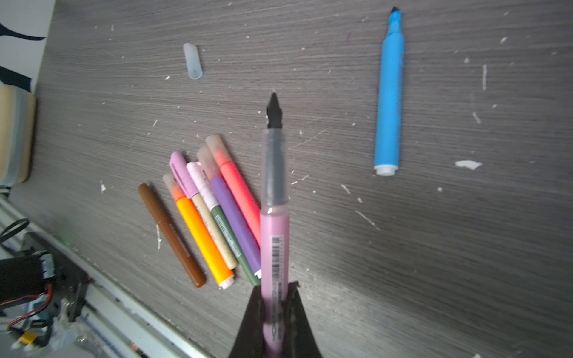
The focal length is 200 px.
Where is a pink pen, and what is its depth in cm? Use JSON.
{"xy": [275, 218], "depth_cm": 7.2}
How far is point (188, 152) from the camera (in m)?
0.235
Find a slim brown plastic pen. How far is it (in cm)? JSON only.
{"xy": [156, 209], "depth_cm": 23.3}
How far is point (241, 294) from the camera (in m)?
0.190
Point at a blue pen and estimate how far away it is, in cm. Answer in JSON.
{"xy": [392, 47], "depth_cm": 14.7}
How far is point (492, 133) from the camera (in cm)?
13.1
